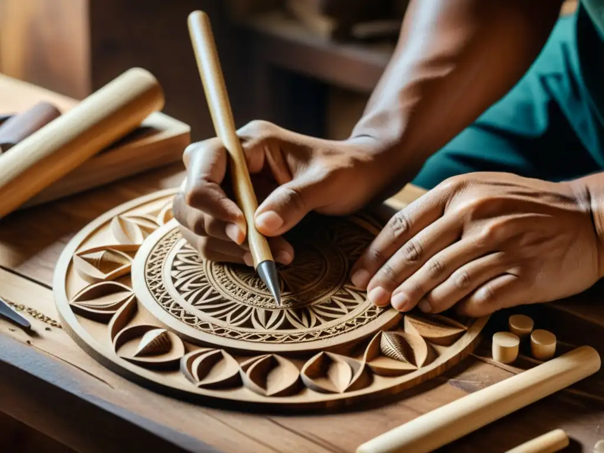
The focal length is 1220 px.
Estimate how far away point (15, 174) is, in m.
0.831
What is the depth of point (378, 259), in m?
0.765
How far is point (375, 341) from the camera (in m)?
0.714
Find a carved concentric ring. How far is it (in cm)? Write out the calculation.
Position in the image: (241, 320)
Opposite edges: (53, 284), (468, 353)
Apparent size = sqrt((468 - 53)^2 + (353 - 284)^2) = 421 px
Actual size: about 25.1 cm
Depth = focal length * actual size / apparent size = 1220 * 25.1 / 421 = 72.7 cm
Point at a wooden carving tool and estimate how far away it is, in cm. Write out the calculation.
Position in the image: (231, 144)
Opposite edges: (195, 10), (277, 303)
Apparent size = sqrt((277 - 195)^2 + (303 - 10)^2) = 304 px
Actual size: about 20.2 cm
Depth = focal length * actual size / apparent size = 1220 * 20.2 / 304 = 81.1 cm
